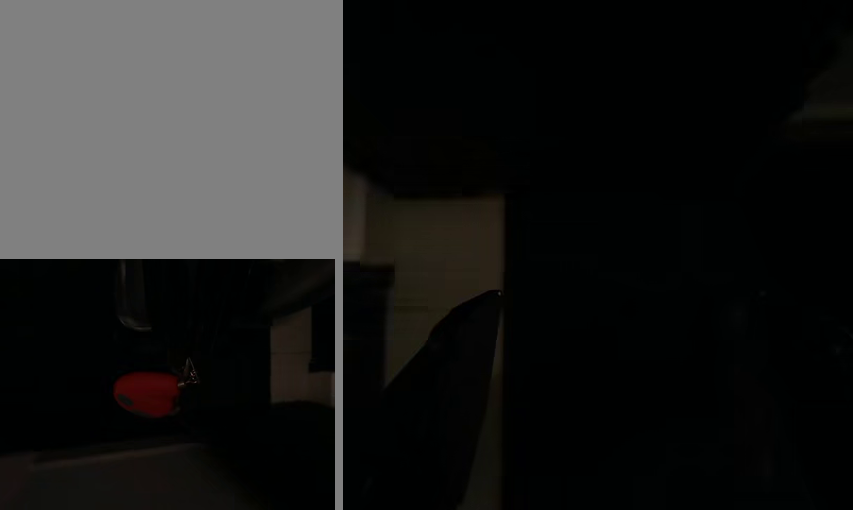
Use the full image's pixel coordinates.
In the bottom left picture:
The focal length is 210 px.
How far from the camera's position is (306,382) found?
86.2 cm

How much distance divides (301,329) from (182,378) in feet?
3.097

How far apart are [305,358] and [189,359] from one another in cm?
95.4

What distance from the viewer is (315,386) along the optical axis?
34.21 inches

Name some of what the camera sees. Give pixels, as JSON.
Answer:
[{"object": "red key fob", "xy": [147, 394]}]

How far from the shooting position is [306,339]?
33.27 inches

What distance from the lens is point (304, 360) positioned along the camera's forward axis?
0.852 m

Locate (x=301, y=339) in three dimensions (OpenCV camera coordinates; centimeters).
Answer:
(54.3, -19.9, 84.1)

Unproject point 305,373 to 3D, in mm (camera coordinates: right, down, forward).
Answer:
(571, -62, 858)

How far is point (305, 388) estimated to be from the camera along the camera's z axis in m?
0.863

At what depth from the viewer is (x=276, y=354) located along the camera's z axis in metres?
0.827

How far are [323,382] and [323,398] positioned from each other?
0.226ft

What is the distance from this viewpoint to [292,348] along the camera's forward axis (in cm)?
83.8

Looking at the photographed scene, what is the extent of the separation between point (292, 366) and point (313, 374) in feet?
0.346

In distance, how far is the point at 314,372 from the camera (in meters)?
0.868
